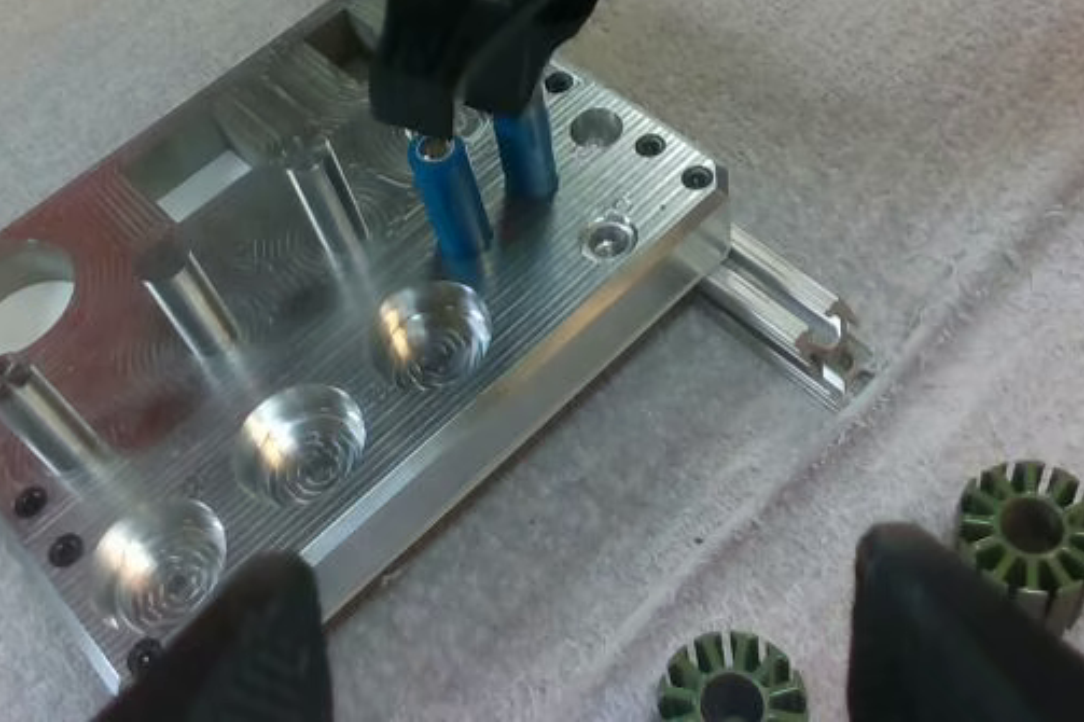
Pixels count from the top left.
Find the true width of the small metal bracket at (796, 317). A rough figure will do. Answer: 3 cm
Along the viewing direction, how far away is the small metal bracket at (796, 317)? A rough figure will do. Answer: 43 cm
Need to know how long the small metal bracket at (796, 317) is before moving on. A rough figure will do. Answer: 6 cm
